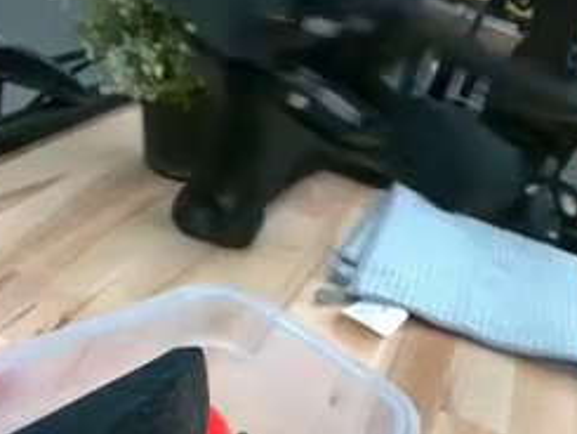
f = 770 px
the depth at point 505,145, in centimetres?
About 25.5 centimeters

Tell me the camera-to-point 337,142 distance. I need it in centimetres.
About 28.5 centimeters

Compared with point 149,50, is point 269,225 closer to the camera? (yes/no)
No

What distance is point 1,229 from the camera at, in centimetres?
About 49.9 centimeters

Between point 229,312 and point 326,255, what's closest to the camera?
Point 229,312

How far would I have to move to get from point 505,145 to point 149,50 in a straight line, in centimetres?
About 32.4 centimeters

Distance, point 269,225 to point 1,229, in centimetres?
About 19.2 centimeters

